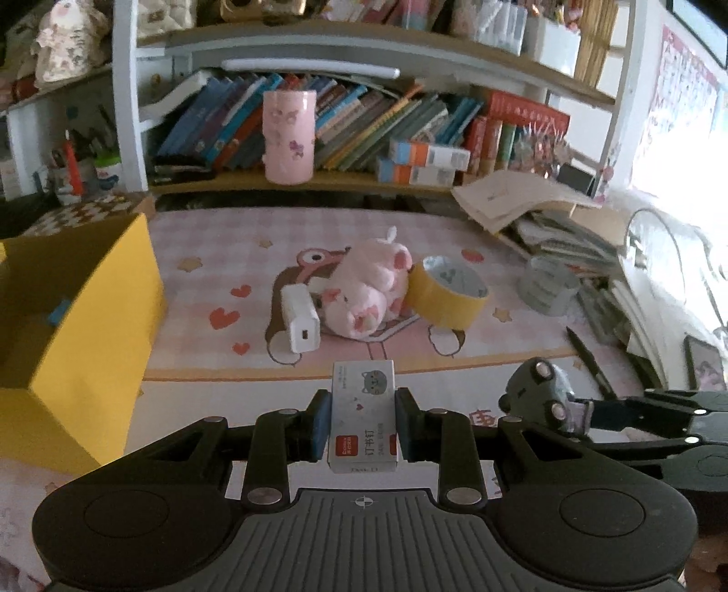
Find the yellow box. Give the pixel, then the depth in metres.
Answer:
[91,319], 0.182 metres

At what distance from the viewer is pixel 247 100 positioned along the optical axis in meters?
0.497

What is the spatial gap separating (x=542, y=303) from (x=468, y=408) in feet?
0.667

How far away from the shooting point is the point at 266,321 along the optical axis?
1.115 feet

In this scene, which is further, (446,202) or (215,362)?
(446,202)

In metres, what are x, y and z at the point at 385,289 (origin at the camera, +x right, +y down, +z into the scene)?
(0.017, -0.023, 0.317)

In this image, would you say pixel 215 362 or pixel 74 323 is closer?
pixel 74 323

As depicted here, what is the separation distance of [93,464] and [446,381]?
0.997 ft

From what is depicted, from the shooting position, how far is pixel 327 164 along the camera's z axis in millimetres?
600

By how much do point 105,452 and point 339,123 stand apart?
23.85 inches

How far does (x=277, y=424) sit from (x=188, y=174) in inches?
24.08

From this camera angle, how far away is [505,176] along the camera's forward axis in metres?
0.556

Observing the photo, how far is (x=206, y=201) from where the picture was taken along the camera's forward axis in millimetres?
602

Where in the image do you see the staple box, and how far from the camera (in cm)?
[364,415], 12.8 cm

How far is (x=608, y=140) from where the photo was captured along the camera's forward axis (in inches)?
20.07

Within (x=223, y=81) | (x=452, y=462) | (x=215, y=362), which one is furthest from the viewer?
(x=223, y=81)

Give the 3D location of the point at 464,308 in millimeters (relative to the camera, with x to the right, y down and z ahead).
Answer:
(98, -5, 332)

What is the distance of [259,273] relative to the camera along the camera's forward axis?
1.316 ft

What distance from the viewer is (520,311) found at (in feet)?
1.314
